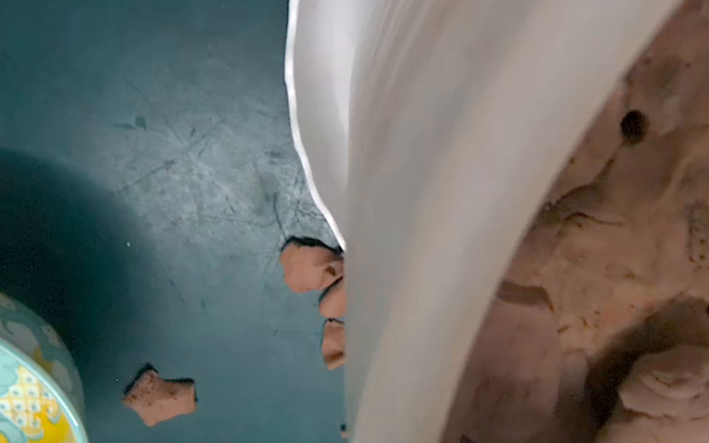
the point at (66, 119) distance from lens (millimeters) = 224
viewer distance to the point at (147, 336) (millimeters) = 272
spatial distance the point at (66, 119) to the point at (147, 336) (millimeters) = 97
closest to lens, the point at (584, 288) or the point at (9, 130) = point at (584, 288)
